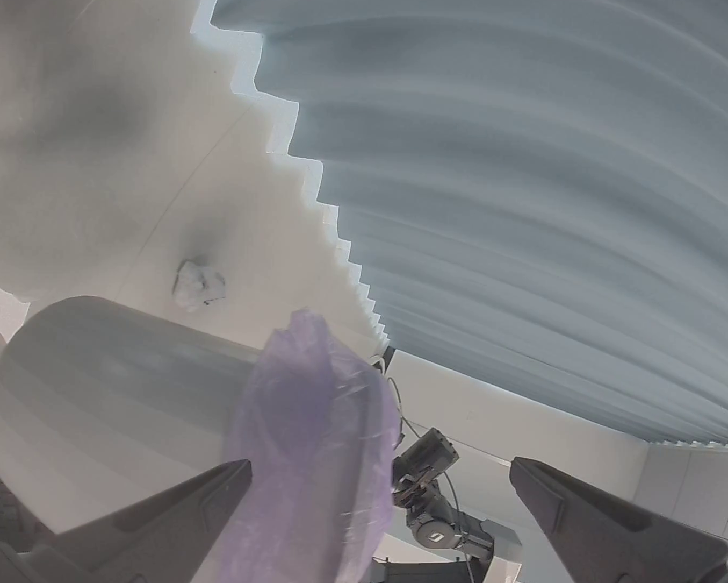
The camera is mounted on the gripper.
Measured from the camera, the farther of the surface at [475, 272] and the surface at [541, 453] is the surface at [541, 453].
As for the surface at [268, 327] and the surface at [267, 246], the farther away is the surface at [268, 327].
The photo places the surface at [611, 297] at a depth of 62.4 cm.
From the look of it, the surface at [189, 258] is 55.8 cm from the camera.
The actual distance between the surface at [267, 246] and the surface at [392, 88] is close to 53.0 cm.
